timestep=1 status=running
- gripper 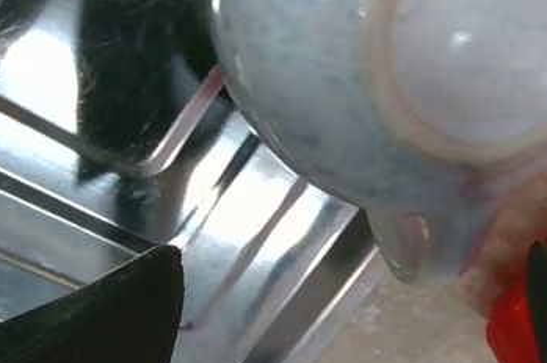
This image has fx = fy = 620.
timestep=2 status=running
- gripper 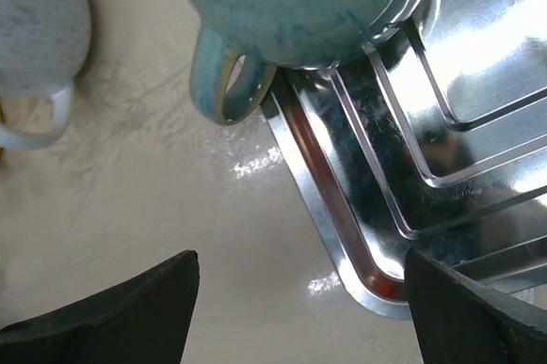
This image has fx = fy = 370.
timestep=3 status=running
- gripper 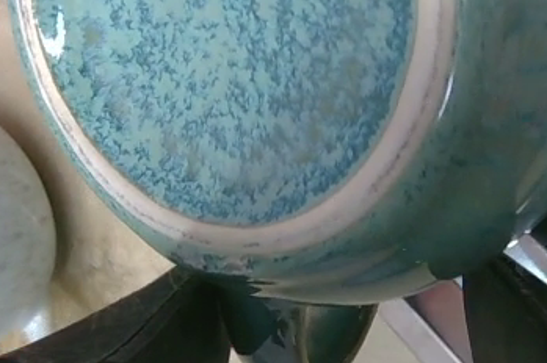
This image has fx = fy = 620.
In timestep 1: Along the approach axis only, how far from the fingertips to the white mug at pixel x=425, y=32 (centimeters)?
0.7 cm along the approach axis.

